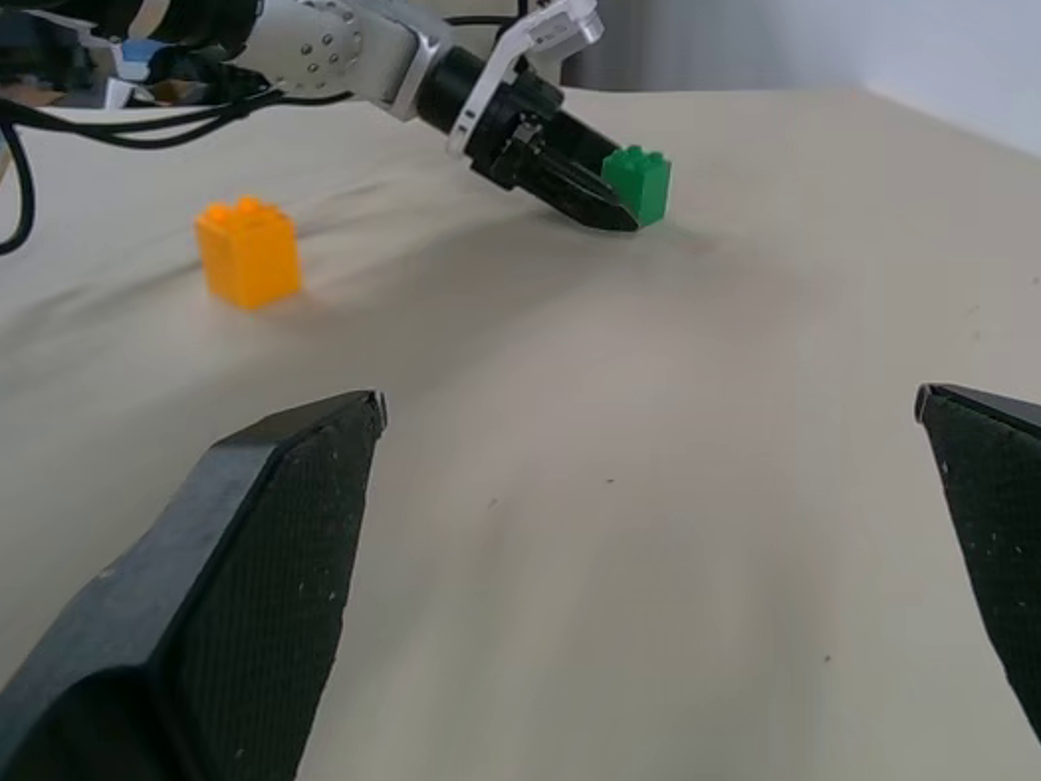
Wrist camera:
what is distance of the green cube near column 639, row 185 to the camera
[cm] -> 46.2 cm
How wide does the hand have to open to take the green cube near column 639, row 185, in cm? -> 3.7 cm
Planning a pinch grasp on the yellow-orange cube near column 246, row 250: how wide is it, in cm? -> 4.2 cm
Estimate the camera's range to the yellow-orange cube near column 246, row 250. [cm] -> 34.7 cm
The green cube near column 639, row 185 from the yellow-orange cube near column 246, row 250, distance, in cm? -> 21.9 cm
